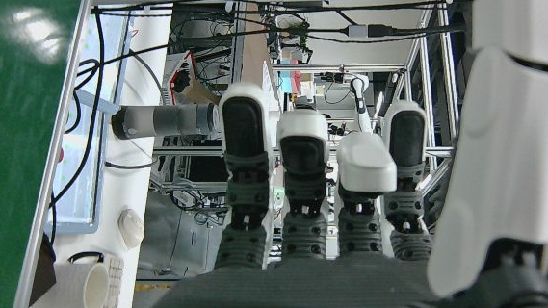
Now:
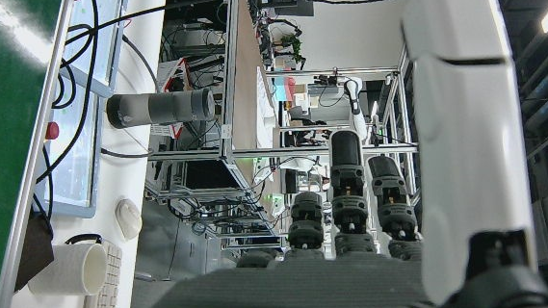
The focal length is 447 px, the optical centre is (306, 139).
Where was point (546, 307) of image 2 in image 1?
on the gripper
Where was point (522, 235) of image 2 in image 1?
on the gripper
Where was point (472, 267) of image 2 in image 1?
on the gripper
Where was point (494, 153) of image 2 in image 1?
moved
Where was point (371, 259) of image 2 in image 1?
on the gripper
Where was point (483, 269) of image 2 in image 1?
on the gripper
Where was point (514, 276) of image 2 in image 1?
on the gripper
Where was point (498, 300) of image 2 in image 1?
on the gripper
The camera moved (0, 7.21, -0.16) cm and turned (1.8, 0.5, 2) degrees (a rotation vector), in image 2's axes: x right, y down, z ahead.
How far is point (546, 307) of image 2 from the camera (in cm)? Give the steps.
Same point in image 1: it moves with the camera, so can't triangulate
Estimated depth ≈ 8.4 cm
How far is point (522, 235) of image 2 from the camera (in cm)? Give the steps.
Same point in image 1: it moves with the camera, so can't triangulate
Estimated depth ≈ 8.8 cm
